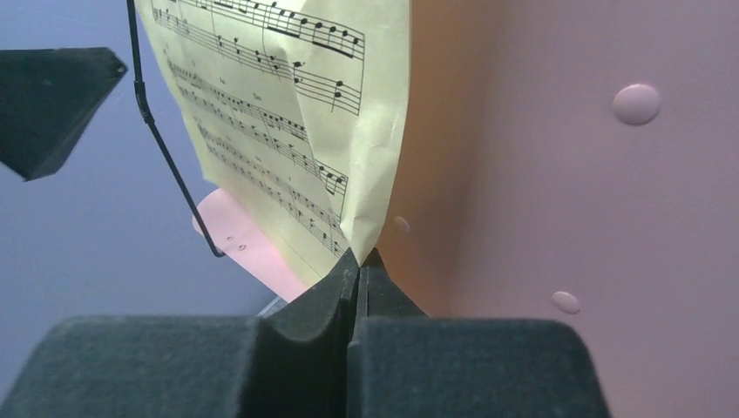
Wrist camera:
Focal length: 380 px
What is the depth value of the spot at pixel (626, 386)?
11.7 centimetres

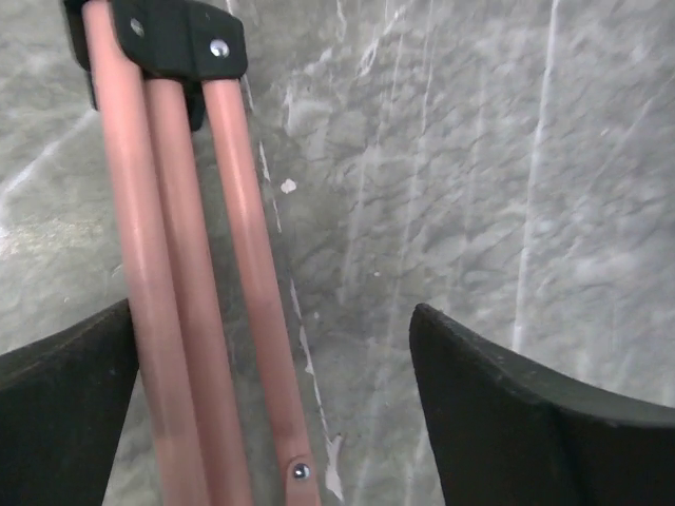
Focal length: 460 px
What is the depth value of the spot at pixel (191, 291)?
14.5 centimetres

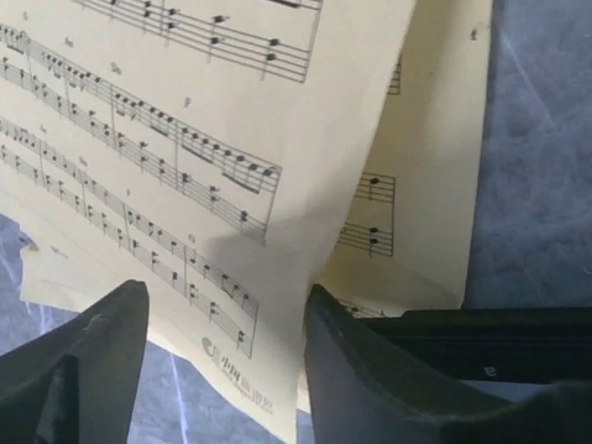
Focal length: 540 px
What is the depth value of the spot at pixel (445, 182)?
12.5 centimetres

